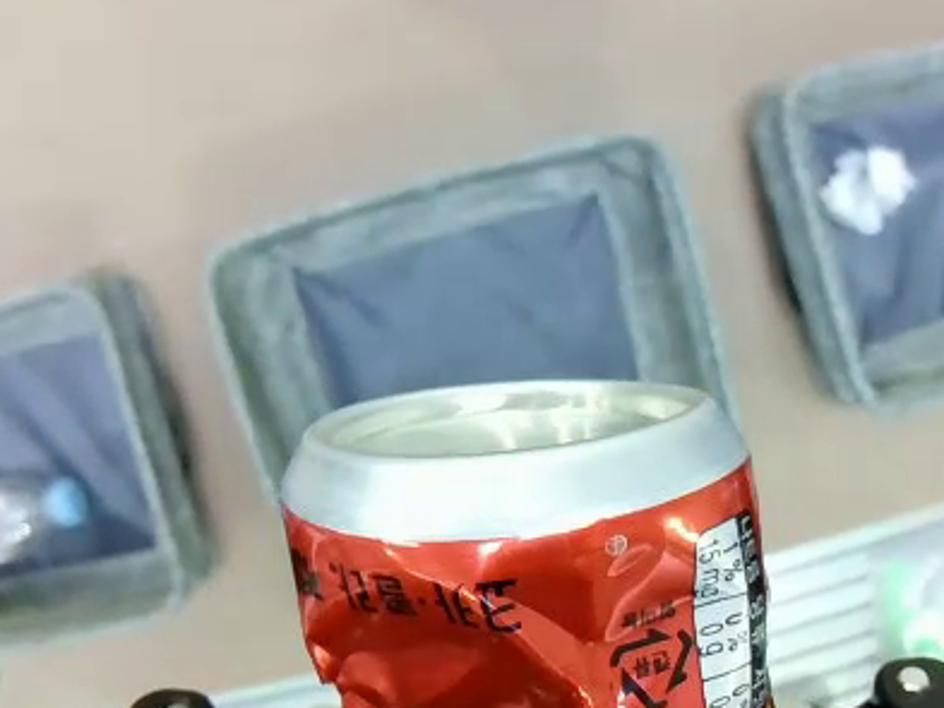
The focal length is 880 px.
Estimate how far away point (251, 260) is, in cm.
52.5
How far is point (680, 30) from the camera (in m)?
0.547
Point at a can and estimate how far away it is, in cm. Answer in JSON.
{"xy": [536, 656], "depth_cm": 8.4}
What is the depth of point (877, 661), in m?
0.795
